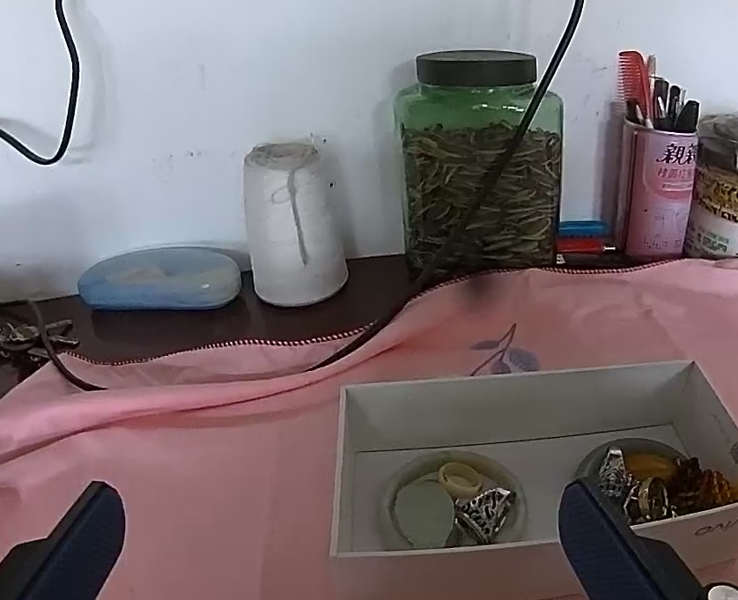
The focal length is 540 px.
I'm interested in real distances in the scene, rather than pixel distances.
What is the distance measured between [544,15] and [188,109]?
0.955ft

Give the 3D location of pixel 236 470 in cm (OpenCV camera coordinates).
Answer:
(-6.8, 8.8, 26.4)

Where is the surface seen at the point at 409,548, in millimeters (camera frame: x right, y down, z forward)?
(18, 104, 211)

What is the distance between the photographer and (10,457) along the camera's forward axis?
26.6 cm

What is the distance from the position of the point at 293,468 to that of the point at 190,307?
0.201 metres

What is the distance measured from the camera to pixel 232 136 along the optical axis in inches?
16.17

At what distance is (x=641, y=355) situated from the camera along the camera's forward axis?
12.42 inches

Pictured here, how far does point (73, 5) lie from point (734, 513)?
0.525 meters

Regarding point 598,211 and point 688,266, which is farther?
point 598,211

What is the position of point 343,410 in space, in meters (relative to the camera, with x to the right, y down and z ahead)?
(-0.011, 0.048, 0.235)

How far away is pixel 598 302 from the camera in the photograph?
36.1cm

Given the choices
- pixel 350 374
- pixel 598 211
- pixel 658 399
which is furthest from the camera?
pixel 598 211

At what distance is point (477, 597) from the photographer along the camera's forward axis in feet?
0.612

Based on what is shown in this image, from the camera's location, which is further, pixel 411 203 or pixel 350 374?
pixel 411 203

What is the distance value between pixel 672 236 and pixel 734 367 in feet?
0.466

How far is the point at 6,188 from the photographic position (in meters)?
0.413

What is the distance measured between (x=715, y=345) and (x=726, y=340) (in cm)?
1.4

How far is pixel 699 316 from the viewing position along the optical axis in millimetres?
345

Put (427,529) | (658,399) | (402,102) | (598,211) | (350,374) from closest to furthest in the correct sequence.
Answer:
(427,529)
(658,399)
(350,374)
(402,102)
(598,211)

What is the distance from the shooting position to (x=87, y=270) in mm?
440

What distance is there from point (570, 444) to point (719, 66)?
379 millimetres

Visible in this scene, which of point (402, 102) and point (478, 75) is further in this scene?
point (402, 102)

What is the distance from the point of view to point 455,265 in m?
0.390
